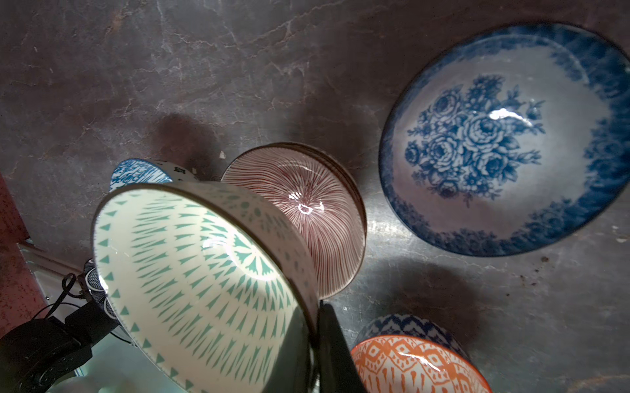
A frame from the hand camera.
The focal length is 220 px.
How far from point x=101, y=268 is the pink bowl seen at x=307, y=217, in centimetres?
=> 13.8 centimetres
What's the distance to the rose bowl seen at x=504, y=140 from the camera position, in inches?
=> 6.1 inches
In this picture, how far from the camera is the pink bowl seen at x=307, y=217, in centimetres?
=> 20.2 centimetres
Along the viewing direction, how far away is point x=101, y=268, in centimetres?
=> 11.4 centimetres
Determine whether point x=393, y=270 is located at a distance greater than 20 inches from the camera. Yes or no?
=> No
